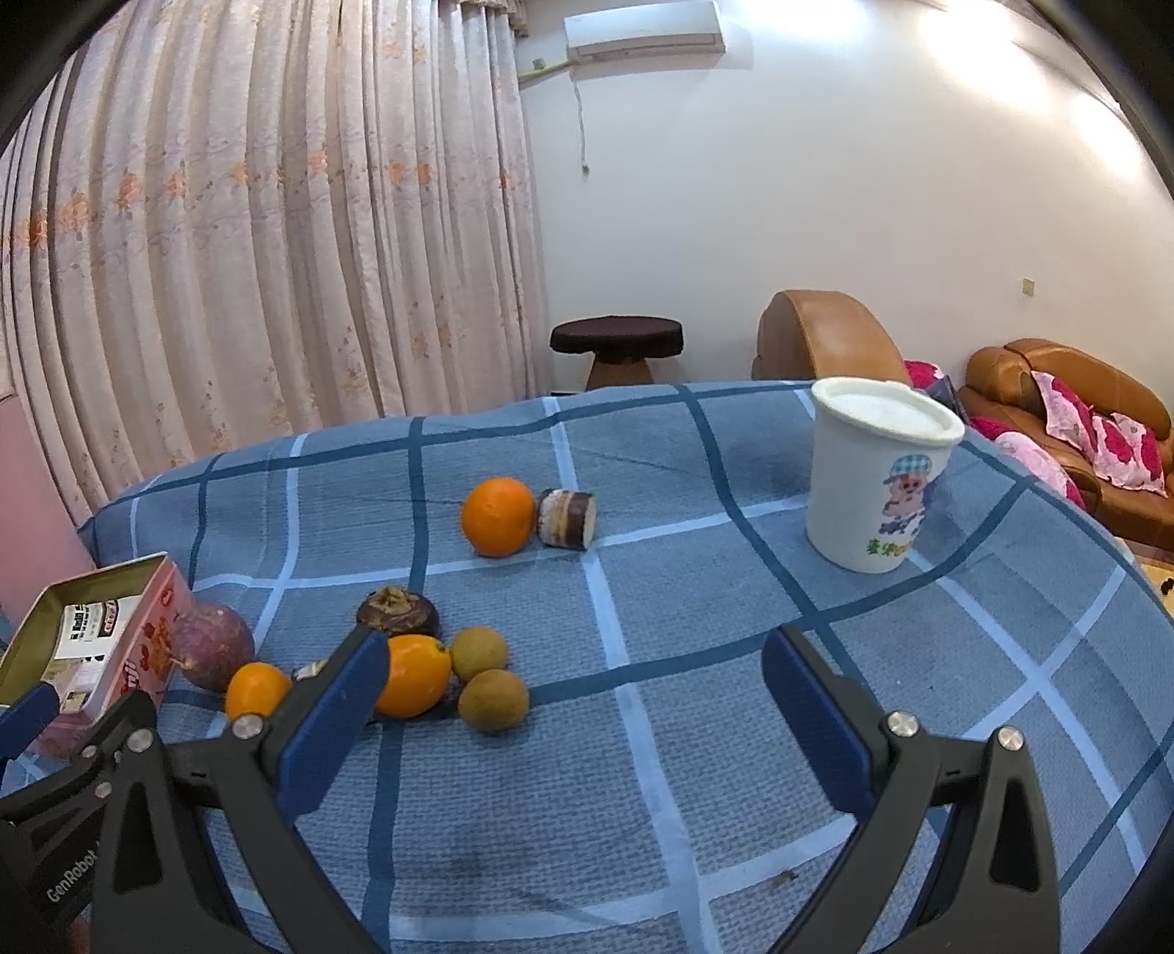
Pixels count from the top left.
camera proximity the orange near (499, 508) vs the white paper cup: The white paper cup.
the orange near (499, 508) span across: 0.045 m.
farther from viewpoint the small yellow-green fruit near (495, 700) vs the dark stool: The dark stool.
